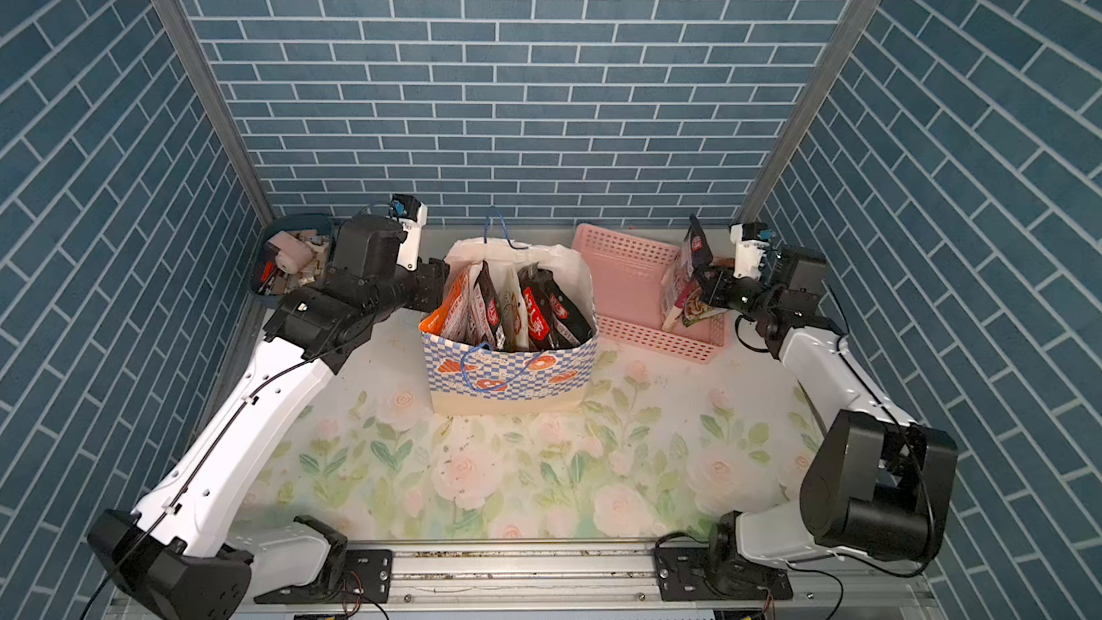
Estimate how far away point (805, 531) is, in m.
0.479
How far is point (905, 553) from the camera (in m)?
0.443
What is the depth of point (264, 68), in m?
0.953
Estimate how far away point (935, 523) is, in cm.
43.4
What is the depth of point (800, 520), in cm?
49.2
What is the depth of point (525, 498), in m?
0.831
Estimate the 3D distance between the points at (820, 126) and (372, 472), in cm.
109.3
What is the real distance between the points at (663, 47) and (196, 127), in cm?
90.9
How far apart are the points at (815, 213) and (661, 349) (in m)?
0.419
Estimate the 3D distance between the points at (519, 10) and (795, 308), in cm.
66.0
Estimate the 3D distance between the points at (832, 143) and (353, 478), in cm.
109.3
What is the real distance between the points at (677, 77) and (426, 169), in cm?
56.7
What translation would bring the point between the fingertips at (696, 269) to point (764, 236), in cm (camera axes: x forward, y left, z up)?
-11.2, -6.0, 5.1
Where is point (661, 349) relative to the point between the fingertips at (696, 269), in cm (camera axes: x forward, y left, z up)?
10.5, 2.6, -16.3
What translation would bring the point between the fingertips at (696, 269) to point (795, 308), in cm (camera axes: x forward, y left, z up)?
-21.5, -4.5, -5.4
